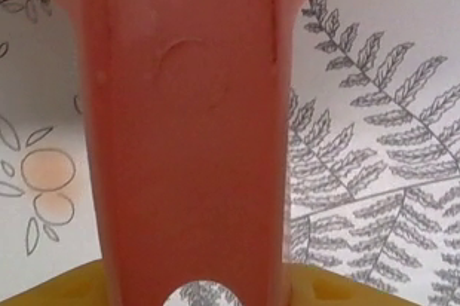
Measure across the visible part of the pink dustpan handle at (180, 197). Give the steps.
Actual size: about 2.3 cm
Endpoints: (97, 198), (284, 196)
Size in the image = sqrt((284 - 97)^2 + (198 - 196)^2) = 187 px
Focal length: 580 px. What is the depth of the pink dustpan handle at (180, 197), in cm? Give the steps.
Depth = focal length * actual size / size in the image = 580 * 2.3 / 187 = 7.1 cm
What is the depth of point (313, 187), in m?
0.14
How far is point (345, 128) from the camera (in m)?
0.13
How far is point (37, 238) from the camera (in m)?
0.14
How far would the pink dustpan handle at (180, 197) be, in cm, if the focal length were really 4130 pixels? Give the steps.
Depth = focal length * actual size / size in the image = 4130 * 2.3 / 187 = 50.8 cm
